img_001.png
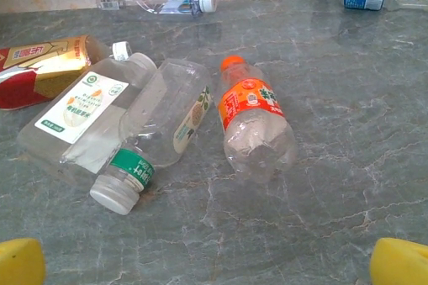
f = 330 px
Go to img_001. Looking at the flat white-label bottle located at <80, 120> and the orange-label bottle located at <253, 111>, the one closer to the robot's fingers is the orange-label bottle.
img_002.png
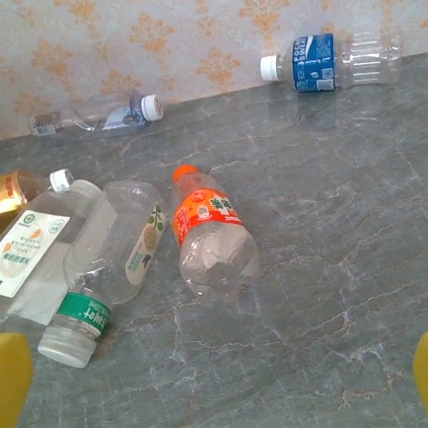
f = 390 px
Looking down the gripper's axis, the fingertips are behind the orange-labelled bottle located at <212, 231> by 8in.
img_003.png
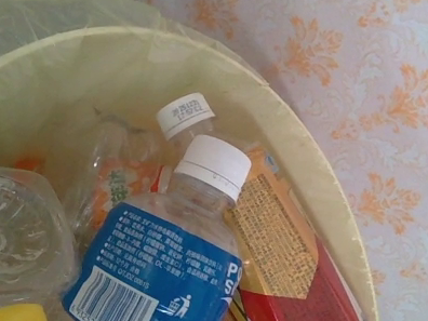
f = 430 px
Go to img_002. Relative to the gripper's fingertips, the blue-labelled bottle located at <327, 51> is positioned 5in right, 2in up and 16in forward.
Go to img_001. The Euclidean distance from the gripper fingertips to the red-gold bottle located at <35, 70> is 15in.
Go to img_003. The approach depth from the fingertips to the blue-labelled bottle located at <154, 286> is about 2in.
